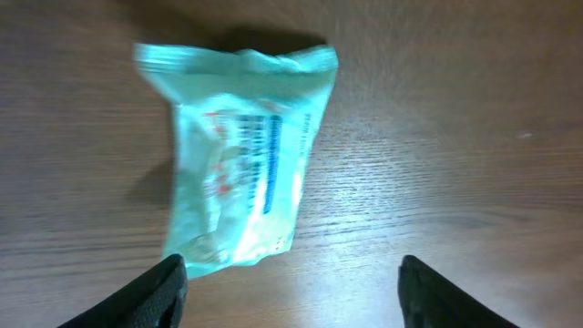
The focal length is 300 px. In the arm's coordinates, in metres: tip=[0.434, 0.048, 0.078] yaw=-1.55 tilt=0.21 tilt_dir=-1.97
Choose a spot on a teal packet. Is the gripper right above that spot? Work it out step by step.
Teal packet: at (248, 96)
Going straight down, the gripper lands at: (266, 177)
Offset right in the picture ≈ -0.005 m
Offset up in the picture ≈ 0.040 m
Picture right, in the arm's axes = (cos(yaw), sin(yaw)) = (cos(-1.55), sin(-1.55)) = (0.021, -1.000)
Picture up, in the arm's axes = (-sin(yaw), cos(yaw)) = (1.000, 0.021)
Move = offset right × picture right + offset up × picture up = -0.005 × (0.021, -1.000) + 0.040 × (1.000, 0.021) = (0.040, 0.006) m
Goal = tip + move = (0.434, 0.048) + (0.040, 0.006) = (0.474, 0.054) m
Length of the move = √(0.040² + 0.006²) = 0.040 m
Lined up (within 0.02 m)? 0.040 ≥ 0.02, so no
